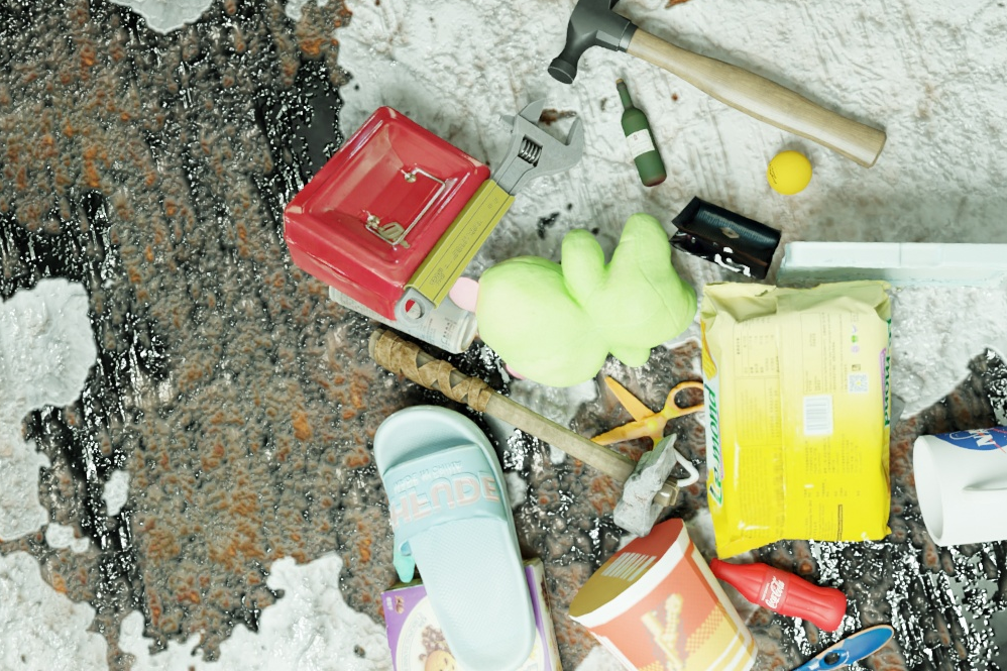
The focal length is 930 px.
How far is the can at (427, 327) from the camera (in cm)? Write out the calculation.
Edge pixels: (331, 286), (470, 345)
Physical size ≈ 14.1 cm
Apparent size = sqrt((470 - 331)^2 + (345 - 286)^2) = 151 px
Depth = focal length * physical size / apparent size = 930 * 14.1 / 151 = 86.8 cm
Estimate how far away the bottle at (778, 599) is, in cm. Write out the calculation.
Edge pixels: (709, 563), (843, 614)
Physical size ≈ 12.6 cm
Apparent size = sqrt((843 - 709)^2 + (614 - 563)^2) = 143 px
Depth = focal length * physical size / apparent size = 930 * 12.6 / 143 = 81.9 cm
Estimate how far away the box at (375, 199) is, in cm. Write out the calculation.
Edge pixels: (429, 131), (325, 284)
Physical size ≈ 16.6 cm
Apparent size = sqrt((429 - 325)^2 + (284 - 131)^2) = 185 px
Depth = focal length * physical size / apparent size = 930 * 16.6 / 185 = 83.4 cm
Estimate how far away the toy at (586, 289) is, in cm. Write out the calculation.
Edge pixels: (478, 335), (671, 248)
Physical size ≈ 18.5 cm
Apparent size = sqrt((671 - 478)^2 + (335 - 248)^2) = 212 px
Depth = focal length * physical size / apparent size = 930 * 18.5 / 212 = 81.2 cm
